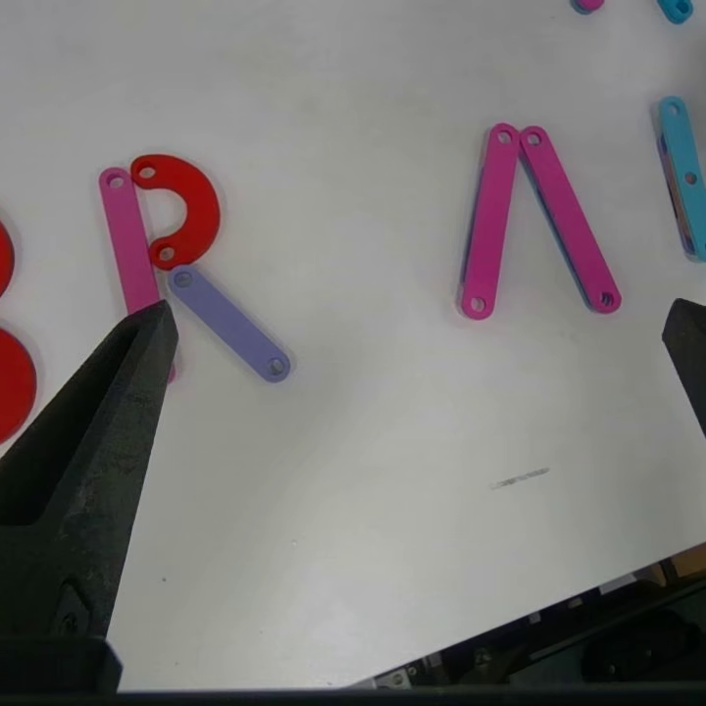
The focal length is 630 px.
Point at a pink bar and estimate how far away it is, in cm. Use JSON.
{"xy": [561, 202], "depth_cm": 40.5}
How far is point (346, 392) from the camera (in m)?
0.367
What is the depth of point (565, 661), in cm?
45.0
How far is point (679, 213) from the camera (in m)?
0.426
